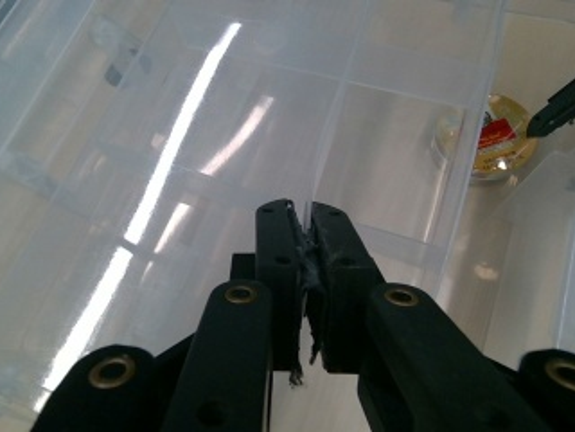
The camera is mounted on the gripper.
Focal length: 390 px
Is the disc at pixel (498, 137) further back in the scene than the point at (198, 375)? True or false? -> True
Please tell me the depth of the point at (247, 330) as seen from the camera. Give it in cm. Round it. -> The camera is 6 cm from the point at (247, 330).
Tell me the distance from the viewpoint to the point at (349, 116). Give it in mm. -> Its depth is about 344 mm.
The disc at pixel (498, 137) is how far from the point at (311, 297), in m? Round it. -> Roughly 0.27 m in a straight line.
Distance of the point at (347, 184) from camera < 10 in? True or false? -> False
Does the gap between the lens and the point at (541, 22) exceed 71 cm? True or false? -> False
